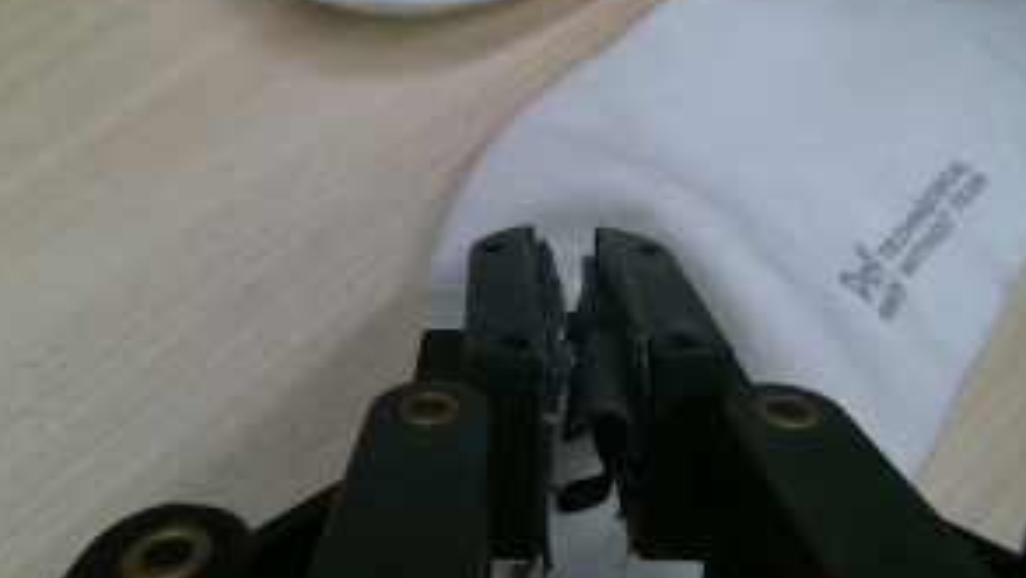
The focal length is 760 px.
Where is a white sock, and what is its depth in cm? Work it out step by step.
Pixel: (849, 124)
Opposite edges: (642, 26), (1004, 301)
Span in the image = sqrt((1004 - 642)^2 + (301 - 26)^2) = 455 px
Physical span: about 8.1 cm
Distance = focal length * physical span / span in the image = 760 * 8.1 / 455 = 13.5 cm
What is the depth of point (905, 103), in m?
0.147
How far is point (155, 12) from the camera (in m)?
0.132
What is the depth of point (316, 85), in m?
0.131
